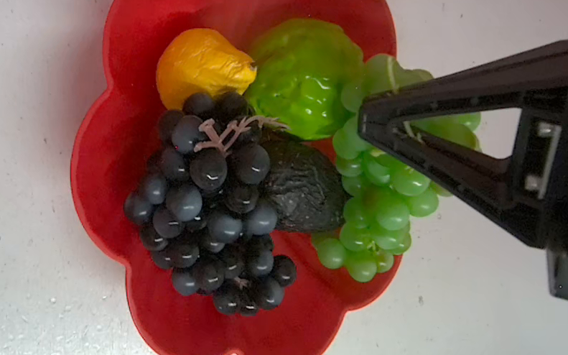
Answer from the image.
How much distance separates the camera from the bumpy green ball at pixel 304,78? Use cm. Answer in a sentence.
From where the picture was taken, the bumpy green ball at pixel 304,78 is about 29.2 cm away.
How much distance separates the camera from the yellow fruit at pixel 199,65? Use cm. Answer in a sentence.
From where the picture was taken, the yellow fruit at pixel 199,65 is about 26.0 cm away.
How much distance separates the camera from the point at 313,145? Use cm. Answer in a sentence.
From where the picture was taken, the point at 313,145 is about 32.9 cm away.
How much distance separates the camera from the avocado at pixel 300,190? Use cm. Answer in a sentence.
From where the picture was taken, the avocado at pixel 300,190 is about 30.5 cm away.
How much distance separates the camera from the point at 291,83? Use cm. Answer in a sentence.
From where the picture was taken, the point at 291,83 is about 29.3 cm away.
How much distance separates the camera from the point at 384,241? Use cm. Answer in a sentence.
From where the picture was taken, the point at 384,241 is about 33.4 cm away.
